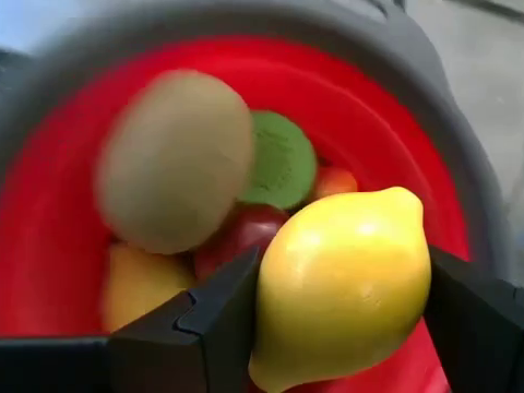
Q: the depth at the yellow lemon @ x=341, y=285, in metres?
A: 0.081 metres
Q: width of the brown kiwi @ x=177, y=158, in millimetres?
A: 54 millimetres
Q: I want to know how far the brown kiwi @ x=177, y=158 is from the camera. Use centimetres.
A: 12.1 centimetres
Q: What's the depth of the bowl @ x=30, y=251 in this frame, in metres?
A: 0.119 metres
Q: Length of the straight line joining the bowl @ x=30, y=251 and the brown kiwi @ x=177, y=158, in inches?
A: 2.3 inches
